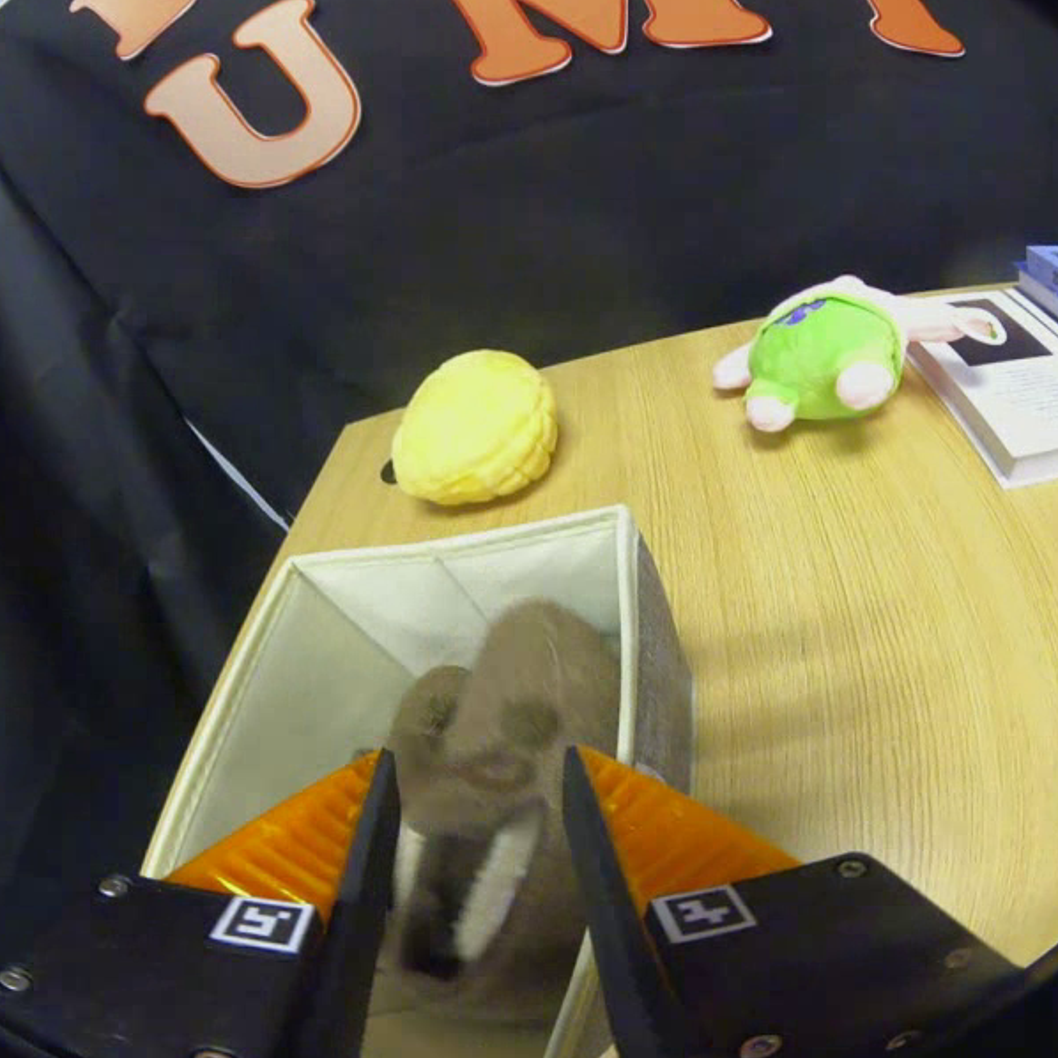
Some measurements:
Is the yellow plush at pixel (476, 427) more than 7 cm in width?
Yes
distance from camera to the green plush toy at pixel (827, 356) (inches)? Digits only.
13.4
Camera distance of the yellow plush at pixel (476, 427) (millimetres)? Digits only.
472
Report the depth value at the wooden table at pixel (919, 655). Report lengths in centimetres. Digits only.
26.1
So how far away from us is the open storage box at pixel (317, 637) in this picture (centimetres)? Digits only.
30.9
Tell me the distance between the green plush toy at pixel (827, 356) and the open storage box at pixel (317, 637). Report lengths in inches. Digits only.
15.6
